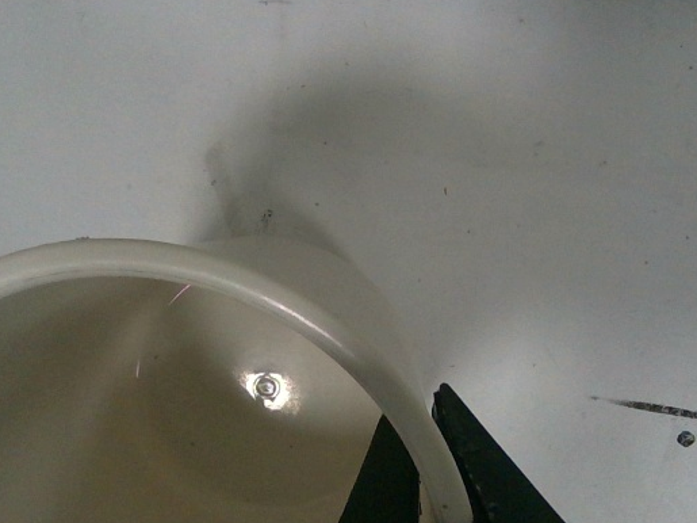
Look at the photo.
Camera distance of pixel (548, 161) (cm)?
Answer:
15.8cm
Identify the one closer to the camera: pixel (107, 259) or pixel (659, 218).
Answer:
pixel (107, 259)
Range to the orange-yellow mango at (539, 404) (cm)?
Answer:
This photo doesn't show any orange-yellow mango.
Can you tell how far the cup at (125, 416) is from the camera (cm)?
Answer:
14.5cm
